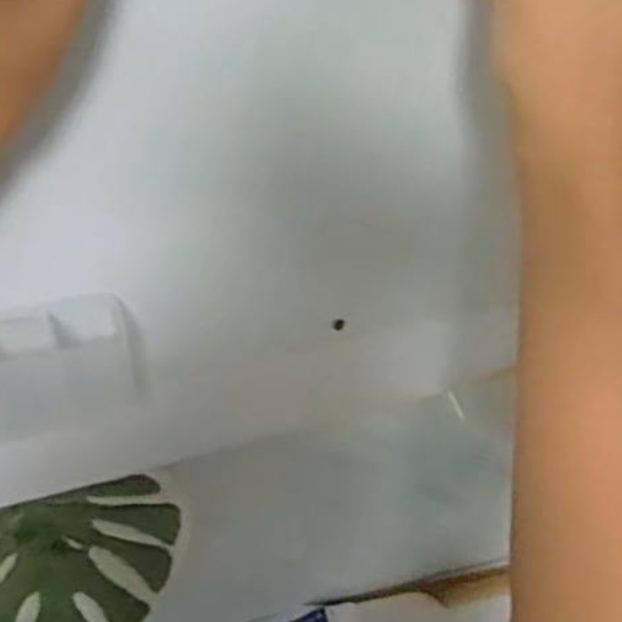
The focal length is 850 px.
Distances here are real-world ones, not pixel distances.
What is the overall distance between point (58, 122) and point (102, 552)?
1.057 feet

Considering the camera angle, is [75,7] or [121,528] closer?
[75,7]

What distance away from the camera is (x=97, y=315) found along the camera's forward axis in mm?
351

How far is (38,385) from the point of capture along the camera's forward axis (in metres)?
0.354

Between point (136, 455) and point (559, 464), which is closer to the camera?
point (559, 464)

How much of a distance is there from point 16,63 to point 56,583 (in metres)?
0.394

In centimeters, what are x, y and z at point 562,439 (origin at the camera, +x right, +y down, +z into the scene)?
(8.5, 4.4, 28.3)

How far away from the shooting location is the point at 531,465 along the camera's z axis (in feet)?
0.959

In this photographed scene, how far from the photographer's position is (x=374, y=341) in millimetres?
431

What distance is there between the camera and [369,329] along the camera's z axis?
422mm

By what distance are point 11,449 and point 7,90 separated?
0.604 feet

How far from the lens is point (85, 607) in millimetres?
552

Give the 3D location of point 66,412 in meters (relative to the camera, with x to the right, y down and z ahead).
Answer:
(-0.105, 0.045, 0.369)

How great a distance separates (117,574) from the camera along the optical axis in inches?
21.35

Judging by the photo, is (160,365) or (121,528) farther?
(121,528)

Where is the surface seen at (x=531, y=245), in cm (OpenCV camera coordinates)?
(7.4, -2.0, 29.1)

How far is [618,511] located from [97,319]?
0.698ft

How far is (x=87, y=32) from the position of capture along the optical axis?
0.282 meters

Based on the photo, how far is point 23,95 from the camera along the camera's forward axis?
9.49 inches

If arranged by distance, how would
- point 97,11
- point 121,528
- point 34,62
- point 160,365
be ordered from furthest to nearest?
point 121,528
point 160,365
point 97,11
point 34,62

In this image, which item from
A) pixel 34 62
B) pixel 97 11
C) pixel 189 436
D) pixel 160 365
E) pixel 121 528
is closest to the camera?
pixel 34 62

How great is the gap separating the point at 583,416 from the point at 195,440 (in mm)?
212

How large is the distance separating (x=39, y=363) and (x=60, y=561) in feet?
0.744
